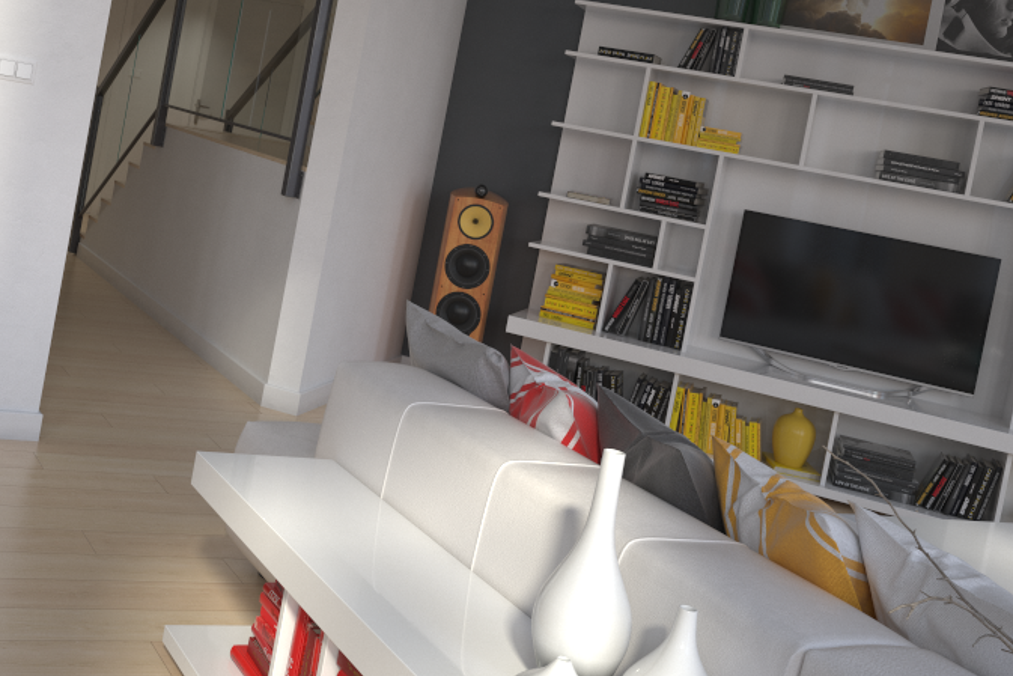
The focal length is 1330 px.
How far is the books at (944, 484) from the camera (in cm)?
584.1
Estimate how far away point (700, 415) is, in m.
6.204
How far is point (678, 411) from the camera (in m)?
6.224
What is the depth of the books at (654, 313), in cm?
642.5
